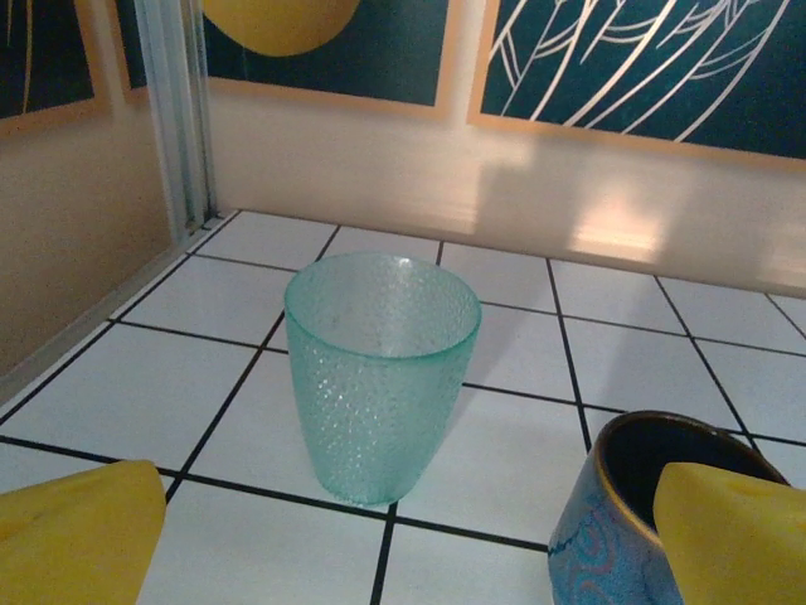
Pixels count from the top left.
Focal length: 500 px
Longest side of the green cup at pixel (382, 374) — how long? 4.4 inches.
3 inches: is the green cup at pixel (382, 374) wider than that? No.
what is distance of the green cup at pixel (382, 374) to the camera 6.6 inches.
